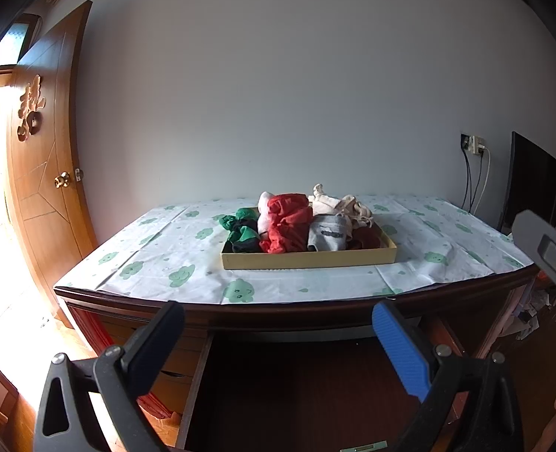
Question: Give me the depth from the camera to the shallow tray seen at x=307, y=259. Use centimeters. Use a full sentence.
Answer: In this image, the depth of the shallow tray seen at x=307, y=259 is roughly 36.7 cm.

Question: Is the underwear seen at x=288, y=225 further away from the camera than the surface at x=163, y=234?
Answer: no

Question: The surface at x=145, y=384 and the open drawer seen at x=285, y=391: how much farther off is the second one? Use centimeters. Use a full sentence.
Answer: Taking the surface at x=145, y=384 as the reference, the open drawer seen at x=285, y=391 is farther away by 23.5 cm.

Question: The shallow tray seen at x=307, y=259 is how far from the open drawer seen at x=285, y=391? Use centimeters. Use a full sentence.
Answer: A straight line from the open drawer seen at x=285, y=391 to the shallow tray seen at x=307, y=259 would be 22.6 cm long.

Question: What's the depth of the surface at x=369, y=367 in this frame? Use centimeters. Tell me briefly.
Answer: The depth of the surface at x=369, y=367 is 32.3 cm.

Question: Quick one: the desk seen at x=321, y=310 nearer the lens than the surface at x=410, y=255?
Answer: yes

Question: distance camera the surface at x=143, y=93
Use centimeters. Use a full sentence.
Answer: The surface at x=143, y=93 lies at roughly 67.4 cm from the camera.

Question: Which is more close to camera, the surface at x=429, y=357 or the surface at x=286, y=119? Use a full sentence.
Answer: In the depth comparison of the surface at x=429, y=357 and the surface at x=286, y=119, the closer one is the surface at x=429, y=357.

